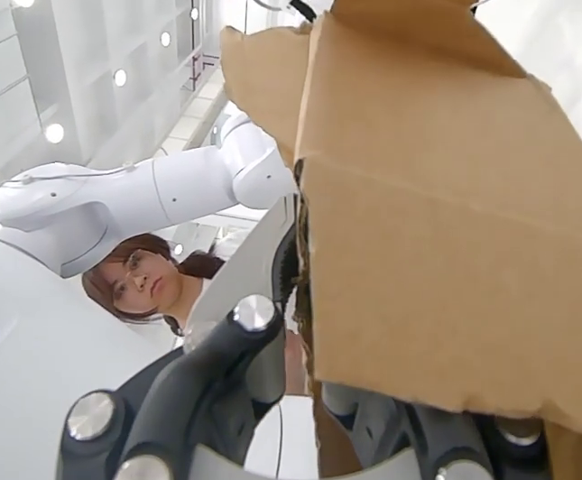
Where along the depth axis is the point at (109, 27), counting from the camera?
4.896 meters

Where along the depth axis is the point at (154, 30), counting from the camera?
5.633 meters

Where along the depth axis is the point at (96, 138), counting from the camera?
5.222 meters

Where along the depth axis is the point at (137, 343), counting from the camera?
0.437 meters

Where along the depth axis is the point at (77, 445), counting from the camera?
0.072 meters

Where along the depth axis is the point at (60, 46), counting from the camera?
4.259 meters

